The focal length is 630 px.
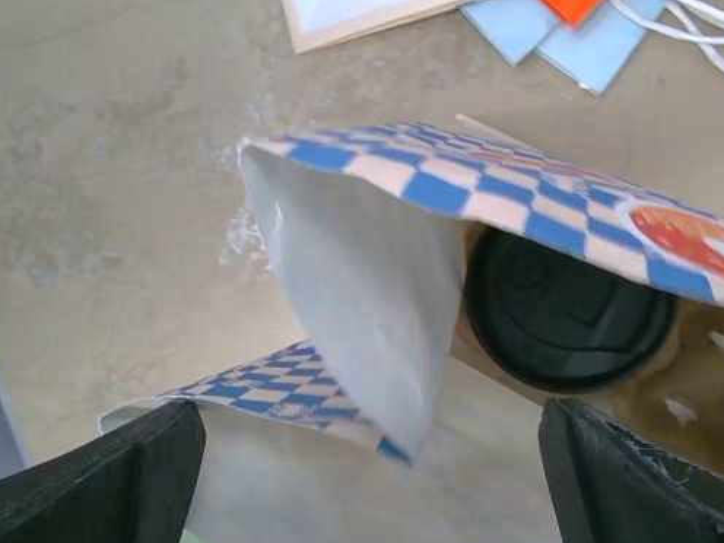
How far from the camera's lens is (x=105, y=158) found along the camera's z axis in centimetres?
42.6

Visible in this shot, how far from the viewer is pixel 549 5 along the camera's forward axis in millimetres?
342

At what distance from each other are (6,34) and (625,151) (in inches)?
15.80

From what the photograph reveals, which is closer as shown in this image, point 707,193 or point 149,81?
point 707,193

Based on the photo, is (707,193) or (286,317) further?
(286,317)

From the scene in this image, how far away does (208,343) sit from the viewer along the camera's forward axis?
421 millimetres

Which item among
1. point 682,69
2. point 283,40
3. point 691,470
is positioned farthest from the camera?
point 283,40

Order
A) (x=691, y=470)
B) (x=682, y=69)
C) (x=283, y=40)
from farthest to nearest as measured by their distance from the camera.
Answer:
(x=283, y=40), (x=682, y=69), (x=691, y=470)

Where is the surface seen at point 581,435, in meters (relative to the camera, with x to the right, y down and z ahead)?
(0.044, 0.032, 0.120)

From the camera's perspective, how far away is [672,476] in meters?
0.090

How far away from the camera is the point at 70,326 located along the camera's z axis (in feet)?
1.447

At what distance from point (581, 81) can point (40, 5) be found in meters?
0.346

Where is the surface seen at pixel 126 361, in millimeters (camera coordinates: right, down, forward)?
(-159, 61, 434)

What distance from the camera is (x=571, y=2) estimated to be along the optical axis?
337 mm

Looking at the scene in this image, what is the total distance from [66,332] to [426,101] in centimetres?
28.8

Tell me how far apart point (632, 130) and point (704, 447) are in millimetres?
190

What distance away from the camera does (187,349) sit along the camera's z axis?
0.424 m

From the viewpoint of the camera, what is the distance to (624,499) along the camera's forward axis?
9.6 cm

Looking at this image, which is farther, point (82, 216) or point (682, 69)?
point (82, 216)

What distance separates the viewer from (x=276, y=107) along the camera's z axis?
399mm

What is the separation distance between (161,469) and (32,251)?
372mm

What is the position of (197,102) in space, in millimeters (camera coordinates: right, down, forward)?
(-103, -106, 409)

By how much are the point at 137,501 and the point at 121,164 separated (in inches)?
13.77
